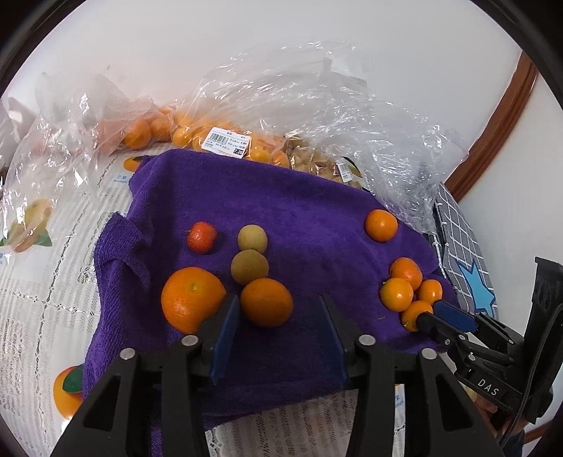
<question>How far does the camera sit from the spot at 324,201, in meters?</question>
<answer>~0.256 meters</answer>
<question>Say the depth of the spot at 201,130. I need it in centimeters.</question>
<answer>~24.9 centimeters</answer>
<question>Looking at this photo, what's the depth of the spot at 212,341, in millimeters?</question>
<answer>~74 millimeters</answer>
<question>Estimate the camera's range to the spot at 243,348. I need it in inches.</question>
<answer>~4.9 inches</answer>
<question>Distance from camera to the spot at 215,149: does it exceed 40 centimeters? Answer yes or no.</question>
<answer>No</answer>
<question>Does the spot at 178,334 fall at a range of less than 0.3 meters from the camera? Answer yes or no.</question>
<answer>Yes</answer>
